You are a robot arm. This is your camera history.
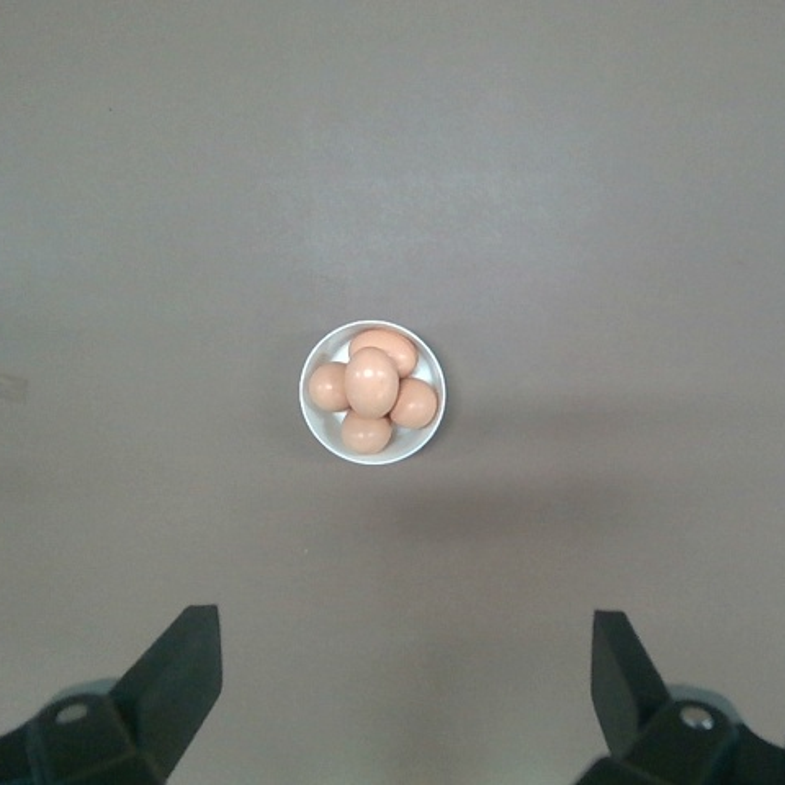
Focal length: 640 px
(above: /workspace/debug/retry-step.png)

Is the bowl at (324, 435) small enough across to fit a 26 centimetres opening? yes
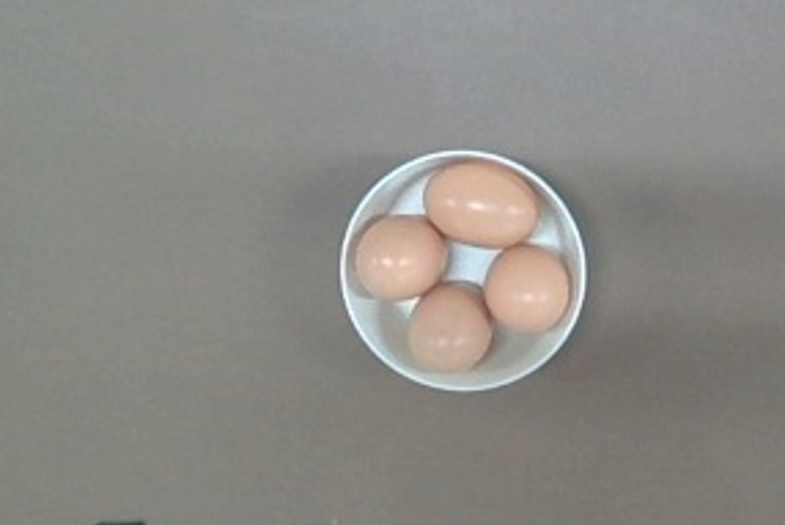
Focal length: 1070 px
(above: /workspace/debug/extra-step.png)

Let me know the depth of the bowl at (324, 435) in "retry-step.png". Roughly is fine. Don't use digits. fifty-three centimetres
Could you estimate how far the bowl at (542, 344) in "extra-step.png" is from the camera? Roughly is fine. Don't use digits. fifty-two centimetres
